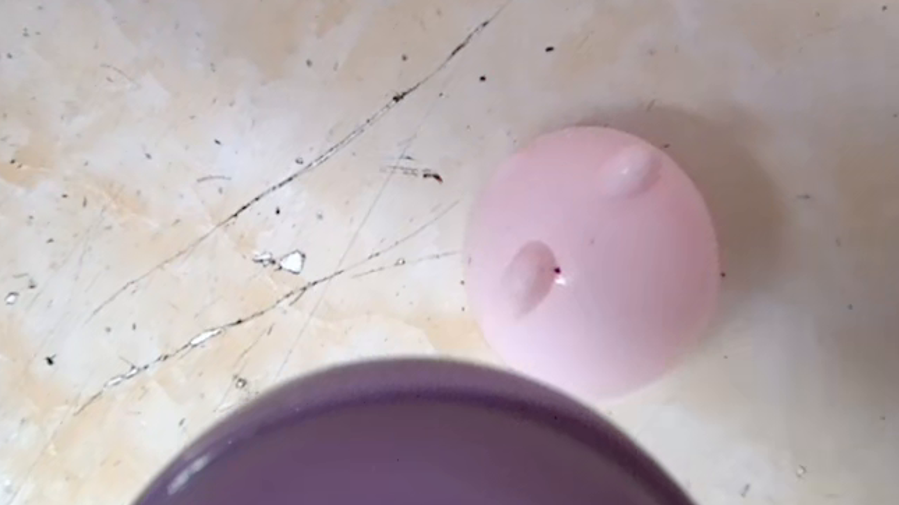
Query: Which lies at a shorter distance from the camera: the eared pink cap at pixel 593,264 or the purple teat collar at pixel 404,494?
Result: purple teat collar
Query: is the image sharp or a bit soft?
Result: It's a bit soft, though the scratches on the surface are still easy to see.
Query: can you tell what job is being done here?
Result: Not for certain, but the camera may be lining up with the pink round piece, perhaps to pick it up.
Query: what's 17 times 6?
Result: 17 times 6 is 102.
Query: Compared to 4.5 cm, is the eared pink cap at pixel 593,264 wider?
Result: Yes
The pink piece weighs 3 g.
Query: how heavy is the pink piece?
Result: 3 g
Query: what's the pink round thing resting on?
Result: a scratched, marble-look surface
